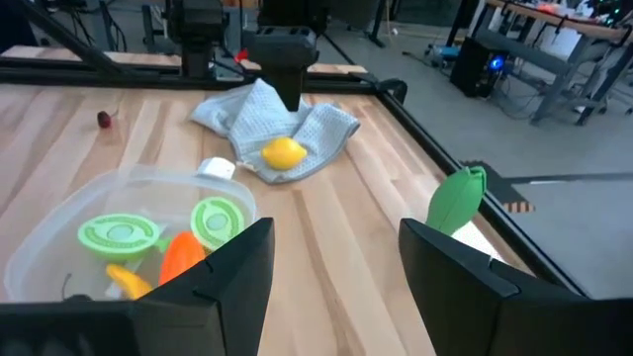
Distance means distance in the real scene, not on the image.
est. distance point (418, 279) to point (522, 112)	152.0 in
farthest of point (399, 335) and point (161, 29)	point (161, 29)
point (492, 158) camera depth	95.5 in
